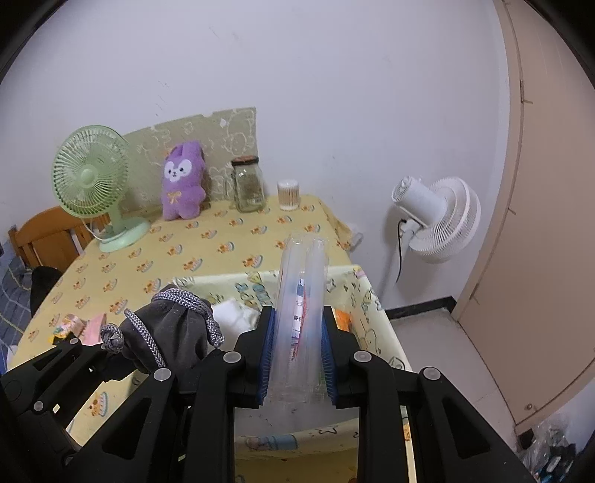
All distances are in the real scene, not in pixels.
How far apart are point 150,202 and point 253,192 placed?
0.392m

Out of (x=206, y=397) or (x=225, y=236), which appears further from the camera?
(x=225, y=236)

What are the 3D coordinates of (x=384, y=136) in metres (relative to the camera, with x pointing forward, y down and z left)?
(0.624, -0.382, -0.284)

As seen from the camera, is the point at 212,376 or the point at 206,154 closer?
the point at 212,376

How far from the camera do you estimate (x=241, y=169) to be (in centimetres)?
53.3

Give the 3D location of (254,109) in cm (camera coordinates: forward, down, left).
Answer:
(54.6, -41.6, 11.7)

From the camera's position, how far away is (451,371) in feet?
2.819

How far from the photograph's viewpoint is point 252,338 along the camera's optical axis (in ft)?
0.303

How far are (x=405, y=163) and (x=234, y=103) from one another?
0.583m

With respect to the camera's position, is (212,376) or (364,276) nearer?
(212,376)

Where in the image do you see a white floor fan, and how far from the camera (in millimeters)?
[436,220], 576 millimeters

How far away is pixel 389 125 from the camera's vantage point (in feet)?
1.977

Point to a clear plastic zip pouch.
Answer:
[304, 294]

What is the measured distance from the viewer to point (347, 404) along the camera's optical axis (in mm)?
67

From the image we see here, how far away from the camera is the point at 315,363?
0.103 meters

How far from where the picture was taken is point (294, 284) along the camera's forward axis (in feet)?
0.414

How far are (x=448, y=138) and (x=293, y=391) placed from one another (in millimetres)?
923

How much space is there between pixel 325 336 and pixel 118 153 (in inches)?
21.53

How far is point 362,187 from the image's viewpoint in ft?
2.354
